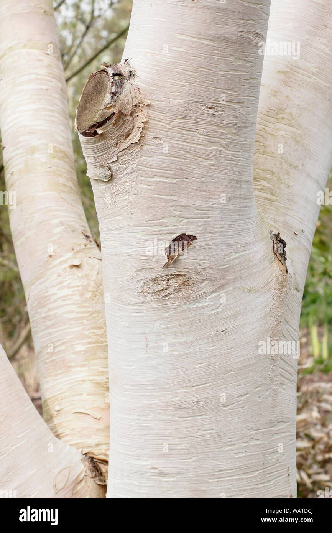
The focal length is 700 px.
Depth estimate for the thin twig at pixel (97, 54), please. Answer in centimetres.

139 centimetres

